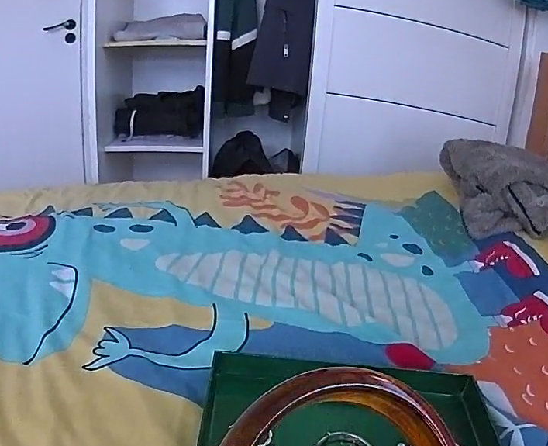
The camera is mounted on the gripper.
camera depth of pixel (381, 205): 1.12m.
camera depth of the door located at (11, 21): 1.83m.
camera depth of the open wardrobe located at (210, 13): 1.48m.
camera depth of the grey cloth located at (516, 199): 0.84m.
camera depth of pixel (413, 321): 0.64m.
